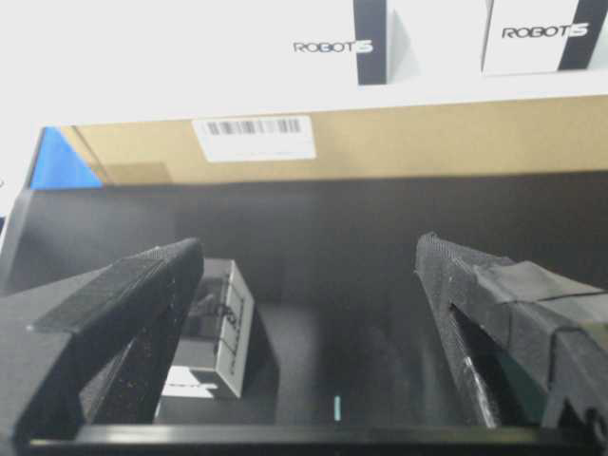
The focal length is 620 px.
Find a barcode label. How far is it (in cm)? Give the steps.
Position in the image: (252, 138)
Edge pixels: (198, 141), (313, 137)
Size in the image = sqrt((313 - 198)^2 + (141 - 137)^2) = 115 px
True size ≈ 7.0 cm
Depth = focal length * true size / size in the image = 620 * 7.0 / 115 = 37.7 cm
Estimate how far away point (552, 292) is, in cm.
10.9
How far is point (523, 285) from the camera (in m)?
0.114
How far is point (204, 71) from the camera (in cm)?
30.6
